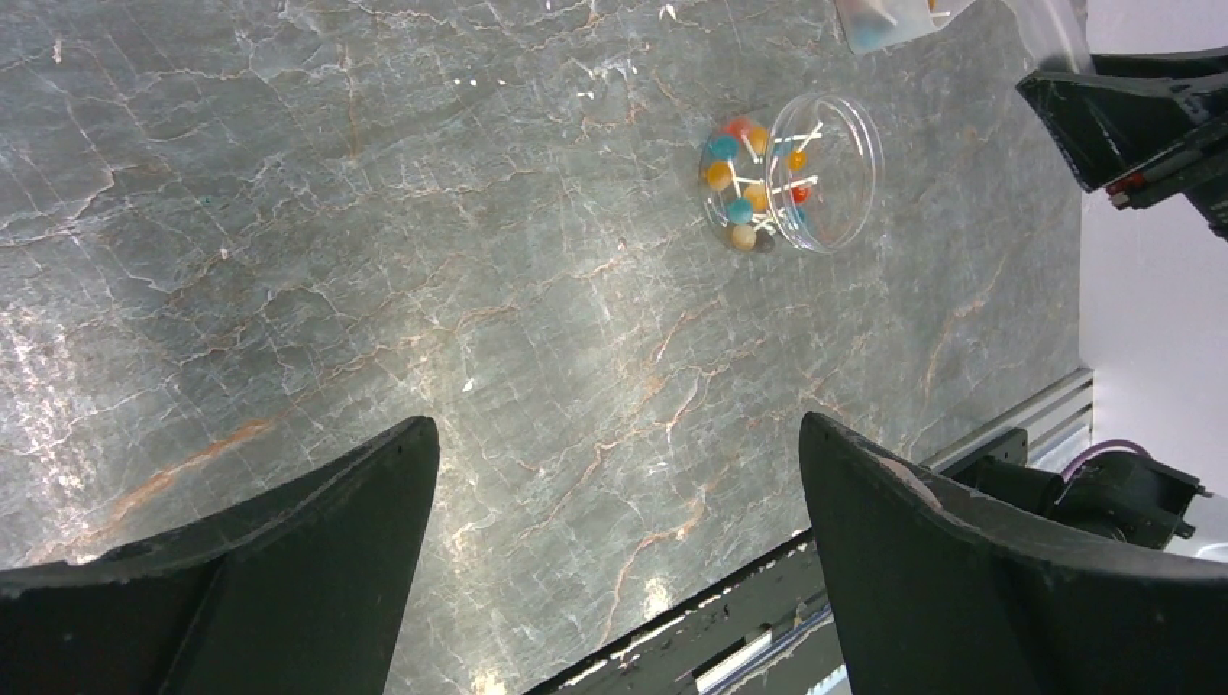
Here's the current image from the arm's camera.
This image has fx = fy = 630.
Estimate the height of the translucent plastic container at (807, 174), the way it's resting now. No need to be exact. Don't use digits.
two centimetres
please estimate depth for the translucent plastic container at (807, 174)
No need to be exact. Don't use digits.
forty centimetres
